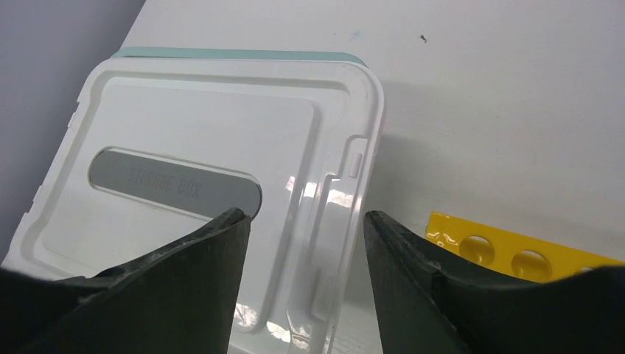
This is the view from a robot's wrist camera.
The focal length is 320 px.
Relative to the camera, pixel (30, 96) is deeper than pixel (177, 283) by 0.44 m.
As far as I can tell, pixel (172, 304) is 0.07 m from the camera.
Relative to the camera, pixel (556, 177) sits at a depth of 0.29 m.
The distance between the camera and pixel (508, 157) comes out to 0.31 m.
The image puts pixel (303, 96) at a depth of 0.23 m.
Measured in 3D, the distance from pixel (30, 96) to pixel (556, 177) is 0.73 m.
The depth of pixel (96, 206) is 0.27 m.
